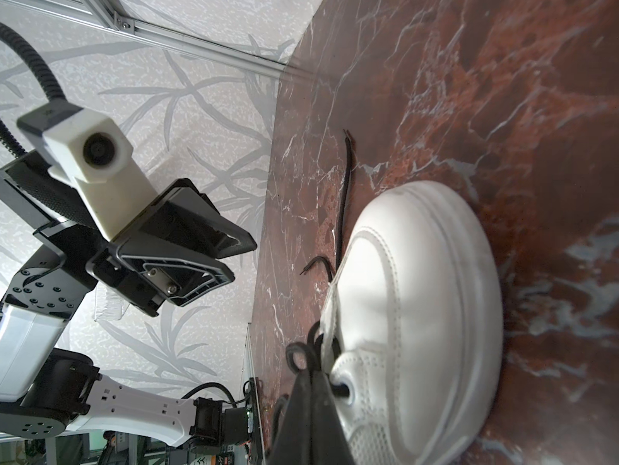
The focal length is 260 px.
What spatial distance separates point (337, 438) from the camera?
0.208 feet

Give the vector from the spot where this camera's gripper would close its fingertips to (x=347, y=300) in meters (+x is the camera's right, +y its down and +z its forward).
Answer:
(0.020, -0.020, 0.032)

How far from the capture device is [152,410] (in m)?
0.462

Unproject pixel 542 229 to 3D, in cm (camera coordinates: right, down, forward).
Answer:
(8.3, -0.1, 9.4)

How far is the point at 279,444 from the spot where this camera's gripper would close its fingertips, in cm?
3.2

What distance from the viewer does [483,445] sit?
0.352 feet

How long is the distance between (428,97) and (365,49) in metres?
0.116

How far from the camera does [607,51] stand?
82 millimetres

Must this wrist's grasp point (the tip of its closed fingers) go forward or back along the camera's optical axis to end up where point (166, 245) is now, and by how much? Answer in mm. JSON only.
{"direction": "forward", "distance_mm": 87}

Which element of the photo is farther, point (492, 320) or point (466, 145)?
point (466, 145)

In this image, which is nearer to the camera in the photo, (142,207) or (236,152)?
(142,207)

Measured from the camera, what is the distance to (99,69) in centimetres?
62.8

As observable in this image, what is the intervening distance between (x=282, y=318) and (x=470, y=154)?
1.221 feet

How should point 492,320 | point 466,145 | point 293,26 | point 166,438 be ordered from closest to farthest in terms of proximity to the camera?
point 492,320 < point 466,145 < point 166,438 < point 293,26

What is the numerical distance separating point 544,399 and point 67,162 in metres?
0.248

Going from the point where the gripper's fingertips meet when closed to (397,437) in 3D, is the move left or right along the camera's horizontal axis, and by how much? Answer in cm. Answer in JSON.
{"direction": "right", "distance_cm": 3.3}

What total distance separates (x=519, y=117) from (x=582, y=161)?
29 mm

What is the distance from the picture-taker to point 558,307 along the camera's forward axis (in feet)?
0.287

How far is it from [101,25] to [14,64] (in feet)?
0.692

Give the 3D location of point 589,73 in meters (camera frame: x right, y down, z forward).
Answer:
(0.090, -0.048, 0.085)

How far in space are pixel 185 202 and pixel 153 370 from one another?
0.855 meters

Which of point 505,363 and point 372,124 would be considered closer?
point 505,363

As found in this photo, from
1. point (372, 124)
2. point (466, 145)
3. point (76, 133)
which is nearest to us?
point (466, 145)

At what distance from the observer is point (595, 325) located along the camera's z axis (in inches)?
3.09

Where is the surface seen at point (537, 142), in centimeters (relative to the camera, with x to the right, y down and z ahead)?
(8.5, -3.1, 9.8)

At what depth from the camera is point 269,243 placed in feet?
2.060

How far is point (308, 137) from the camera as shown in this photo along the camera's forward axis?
0.386 meters
